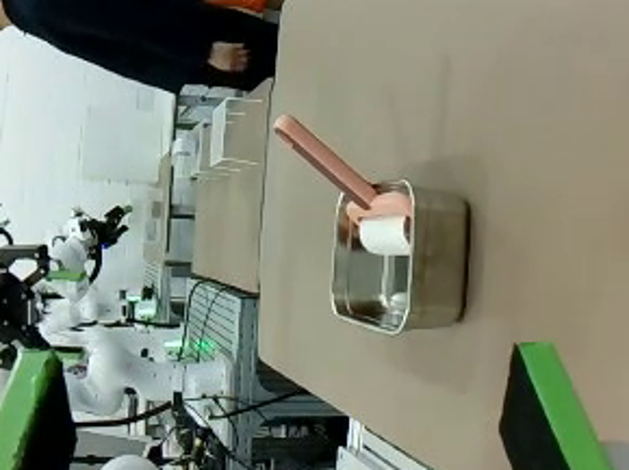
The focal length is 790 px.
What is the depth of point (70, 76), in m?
4.971
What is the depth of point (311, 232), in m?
1.033
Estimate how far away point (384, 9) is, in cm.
85.9
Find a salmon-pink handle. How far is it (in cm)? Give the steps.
Location: (291, 131)
Endpoints: (276, 119), (372, 201)
Size in the image = √((372 - 276)² + (201 - 119)²) = 126 px
Real size ≈ 10.9 cm
Distance from the camera = focal length × real size / size in the image = 790 × 10.9 / 126 = 68.3 cm
